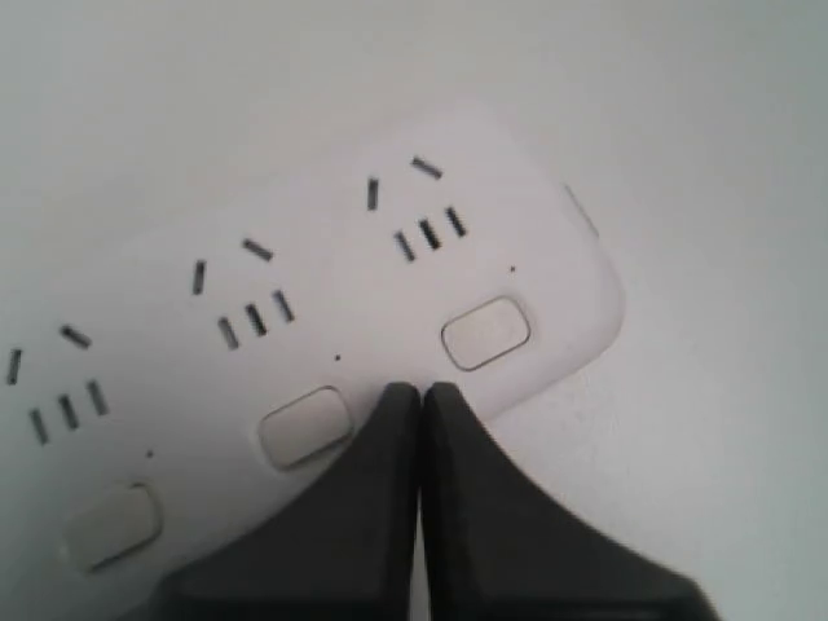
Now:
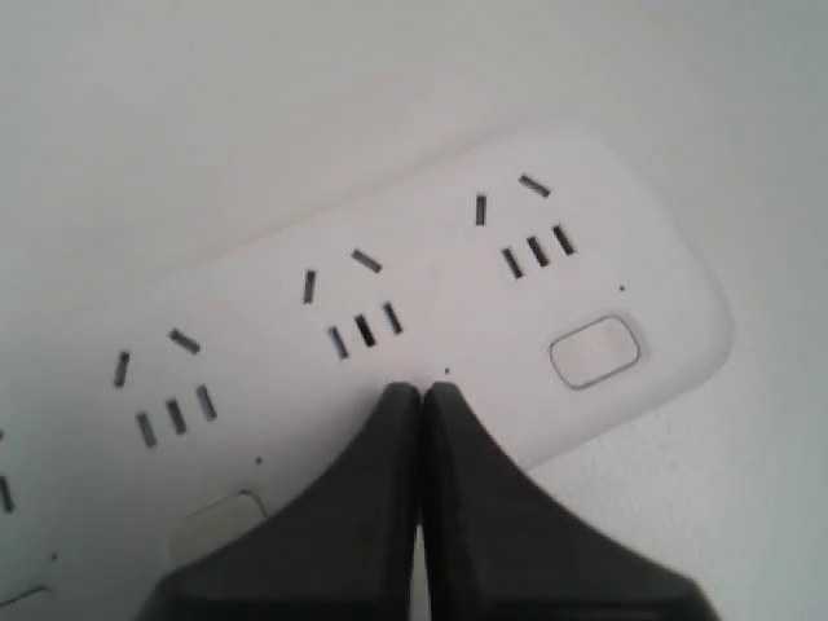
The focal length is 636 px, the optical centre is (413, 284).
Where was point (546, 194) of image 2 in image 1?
[438, 176]
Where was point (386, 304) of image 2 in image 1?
[277, 292]
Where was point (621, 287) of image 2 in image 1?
[512, 268]
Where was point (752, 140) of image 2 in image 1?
[654, 110]
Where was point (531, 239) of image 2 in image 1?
[423, 223]
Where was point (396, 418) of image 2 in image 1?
on the gripper
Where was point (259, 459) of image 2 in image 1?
[150, 453]
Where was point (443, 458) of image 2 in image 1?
on the gripper
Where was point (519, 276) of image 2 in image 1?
[411, 260]
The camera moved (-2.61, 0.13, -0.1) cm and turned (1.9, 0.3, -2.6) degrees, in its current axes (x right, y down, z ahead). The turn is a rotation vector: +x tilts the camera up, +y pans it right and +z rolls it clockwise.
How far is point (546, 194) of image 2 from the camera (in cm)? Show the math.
Same point in image 1: (438, 176)
Lens distortion: small
Without the rotation = (438, 176) rotated by (-1.9, -0.3, 2.6) degrees = (439, 199)
Disparity in x = 439 - 546 = -107 px
Pixels from centre = 439 - 413 = 26 px
Depth = (focal length * move right - pixels from centre * move ahead) / disparity = (636 * (-2.61) - 26 * (-0.1)) / (-107) = (-1659.96 - (-2.6)) / (-107) = -1657.36 / (-107) = 15.5 cm
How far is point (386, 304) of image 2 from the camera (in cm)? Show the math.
Same point in image 1: (277, 292)
Lens distortion: small
Without the rotation = (277, 292) rotated by (-1.9, -0.3, 2.6) degrees = (273, 307)
Disparity in x = 273 - 386 = -113 px
Pixels from centre = 273 - 413 = -140 px
Depth = (focal length * move right - pixels from centre * move ahead) / disparity = (636 * (-2.61) - (-140) * (-0.1)) / (-113) = (-1659.96 - 14) / (-113) = -1673.96 / (-113) = 14.8 cm
